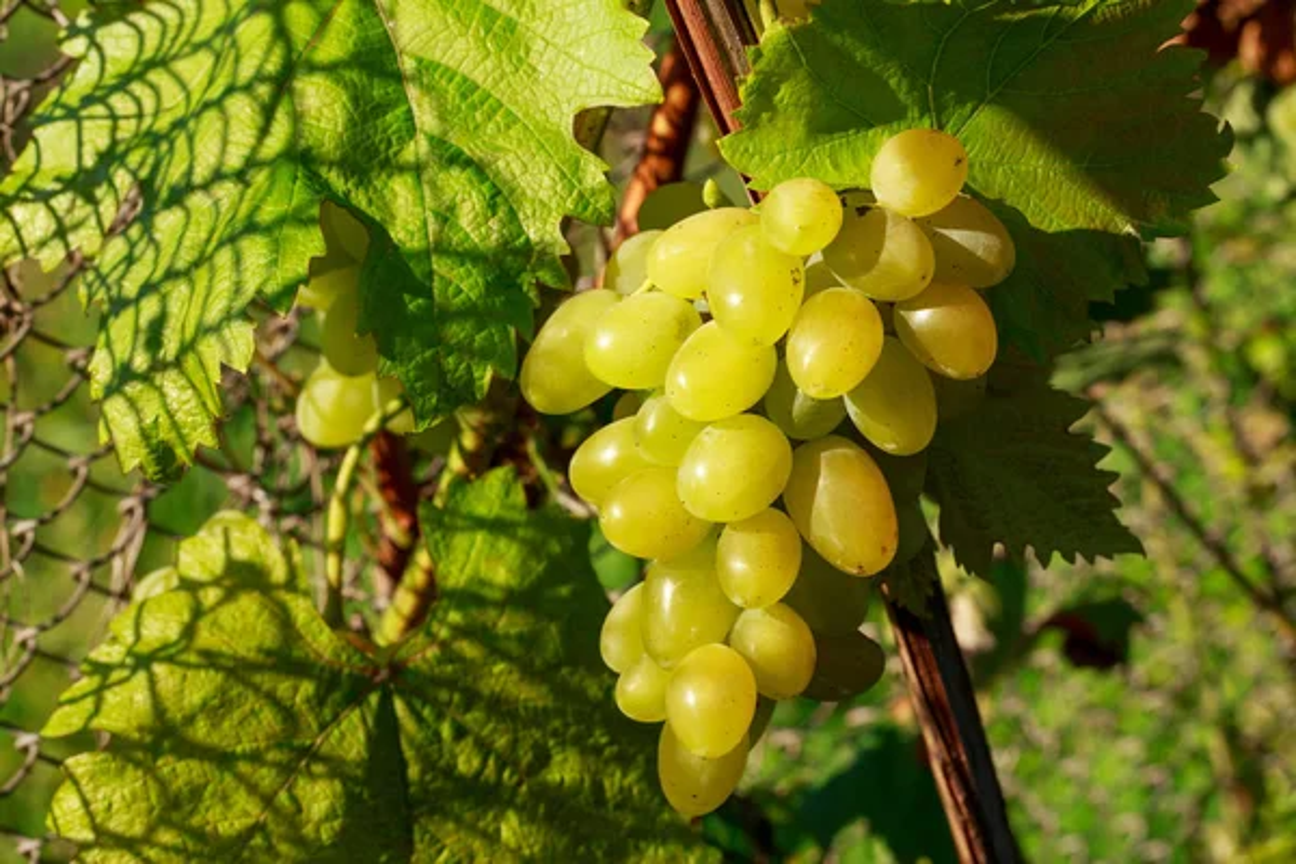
estimated depth of the bunch of green grapes located at (767, 435) = 41.7cm
the bunch of green grapes located at (767, 435) real-world length = 13.6cm
the yellow-green grape located at (843, 506)_width = 1.9cm
Euclidean the green vine leaf located at (1024, 482)–the bunch of green grapes located at (767, 435) = 7.2cm
the yellow-green grape located at (843, 506) actual length = 2.8cm
